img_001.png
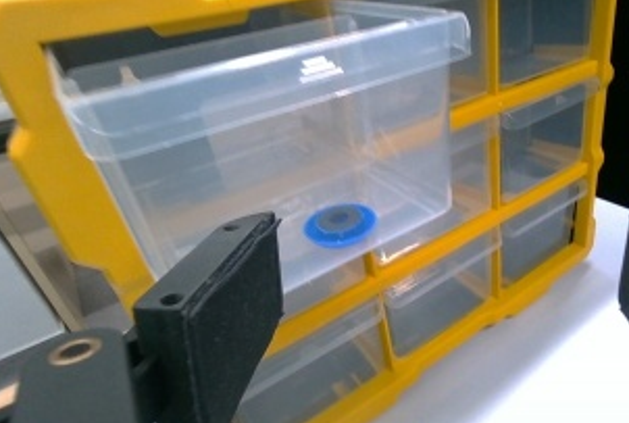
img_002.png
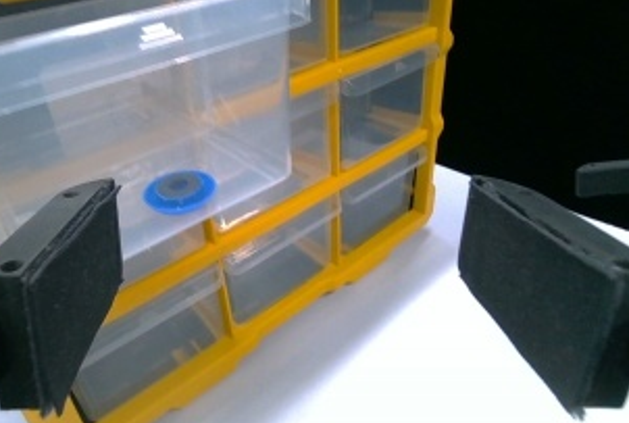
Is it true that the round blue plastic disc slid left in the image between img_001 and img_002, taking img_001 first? yes
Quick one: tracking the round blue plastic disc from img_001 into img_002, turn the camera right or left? left
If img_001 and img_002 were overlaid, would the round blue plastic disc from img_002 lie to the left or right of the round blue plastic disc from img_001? left
